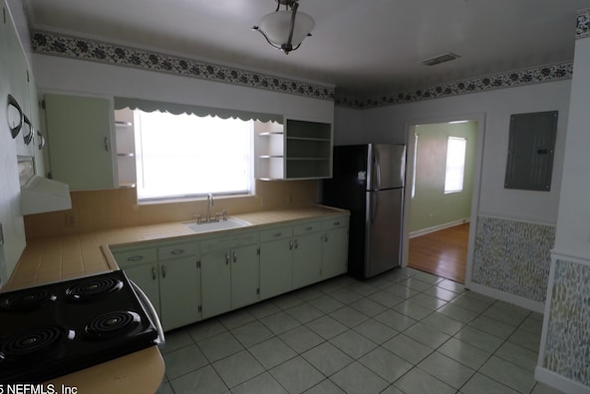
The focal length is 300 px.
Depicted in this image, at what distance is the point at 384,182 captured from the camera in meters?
3.80

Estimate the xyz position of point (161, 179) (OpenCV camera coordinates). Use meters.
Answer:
(-1.35, -0.18, 2.96)

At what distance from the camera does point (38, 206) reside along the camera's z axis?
1.08 metres

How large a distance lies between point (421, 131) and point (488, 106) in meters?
2.22

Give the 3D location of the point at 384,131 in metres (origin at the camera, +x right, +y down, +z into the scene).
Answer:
(1.33, -0.99, 4.47)

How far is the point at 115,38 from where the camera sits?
2386mm

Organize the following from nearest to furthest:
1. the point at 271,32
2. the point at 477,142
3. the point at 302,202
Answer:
the point at 271,32 → the point at 477,142 → the point at 302,202

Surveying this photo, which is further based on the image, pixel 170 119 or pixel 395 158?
pixel 395 158

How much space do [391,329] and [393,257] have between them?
1509 mm

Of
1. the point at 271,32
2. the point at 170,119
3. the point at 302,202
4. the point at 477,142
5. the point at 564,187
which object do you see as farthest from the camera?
the point at 302,202

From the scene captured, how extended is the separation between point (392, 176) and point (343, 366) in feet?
7.99

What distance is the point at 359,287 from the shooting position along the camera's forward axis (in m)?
3.69

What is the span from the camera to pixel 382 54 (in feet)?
9.20

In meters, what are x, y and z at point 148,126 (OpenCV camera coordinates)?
(-1.42, -0.69, 2.82)

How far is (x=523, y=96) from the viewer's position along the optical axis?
10.3 feet

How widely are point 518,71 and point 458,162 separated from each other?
387cm

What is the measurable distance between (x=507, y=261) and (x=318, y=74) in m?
3.01

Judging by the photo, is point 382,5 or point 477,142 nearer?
point 382,5

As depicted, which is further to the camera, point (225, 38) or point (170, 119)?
point (170, 119)

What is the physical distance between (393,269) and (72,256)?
379cm

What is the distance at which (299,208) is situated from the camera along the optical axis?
4.00 m

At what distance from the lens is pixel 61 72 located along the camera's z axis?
221 centimetres

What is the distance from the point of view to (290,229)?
327cm
